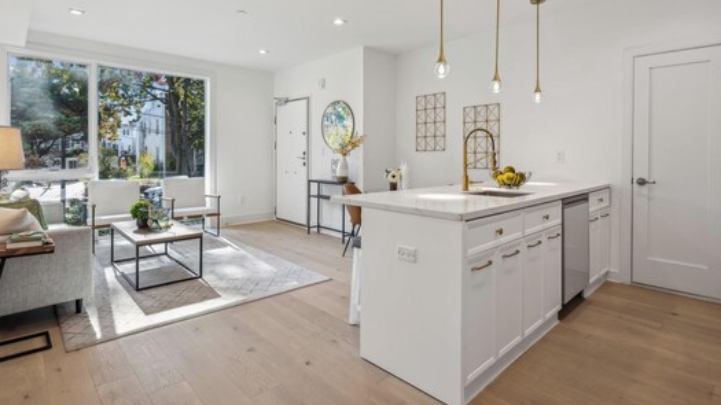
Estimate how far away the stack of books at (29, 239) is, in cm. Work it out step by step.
Edges: (6, 245), (51, 240)
Actual size ~ 27.3 cm
Apparent size = sqrt((51 - 6)**2 + (245 - 240)**2) = 45 px
Focal length ~ 390 px
Depth = focal length * actual size / apparent size = 390 * 27.3 / 45 = 236.6 cm
